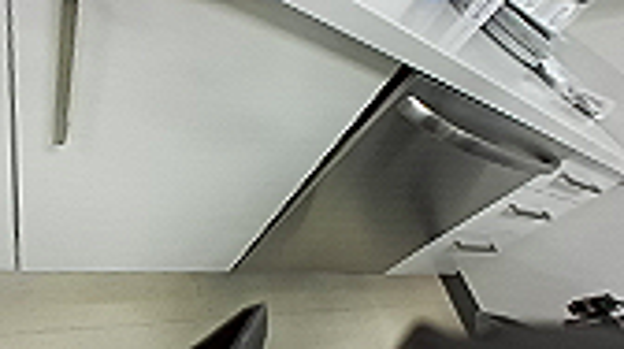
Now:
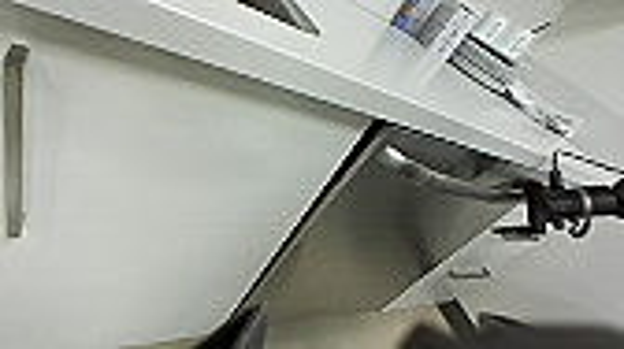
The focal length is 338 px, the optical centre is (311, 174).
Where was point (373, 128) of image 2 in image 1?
[399, 75]
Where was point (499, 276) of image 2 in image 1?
[506, 254]
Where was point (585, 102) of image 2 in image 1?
[621, 84]
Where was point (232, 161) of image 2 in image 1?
[259, 95]
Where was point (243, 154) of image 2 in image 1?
[270, 89]
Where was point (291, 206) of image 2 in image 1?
[310, 150]
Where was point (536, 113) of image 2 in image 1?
[566, 91]
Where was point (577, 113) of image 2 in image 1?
[609, 96]
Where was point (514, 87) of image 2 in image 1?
[548, 62]
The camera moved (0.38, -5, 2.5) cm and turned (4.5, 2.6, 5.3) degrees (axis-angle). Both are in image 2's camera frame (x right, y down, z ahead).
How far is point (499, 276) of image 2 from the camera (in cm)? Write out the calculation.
Match in image 1: (506, 254)
Lens distortion: small
Corrected for the turn = (506, 254) rotated by (-4.5, -2.6, -5.3) degrees = (497, 262)
Disparity in y = 262 - 276 = -14 px
Pixels from centre = 262 - 174 = 88 px
Depth = (focal length × move down - pixels from centre × move ahead) / disparity = (338 × (-5) - 88 × 2.5) / (-14) = (-1690 - 220) / (-14) = -1910 / (-14) = 136.4 cm
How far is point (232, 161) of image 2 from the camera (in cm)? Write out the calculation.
Match in image 1: (259, 95)
Lens distortion: small
Corrected for the turn = (259, 95) rotated by (-4.5, -2.6, -5.3) degrees = (238, 128)
Disparity in y = 128 - 161 = -33 px
Pixels from centre = 128 - 174 = -46 px
Depth = (focal length × move down - pixels from centre × move ahead) / disparity = (338 × (-5) - (-46) × 2.5) / (-33) = (-1690 - (-115)) / (-33) = -1575 / (-33) = 47.7 cm
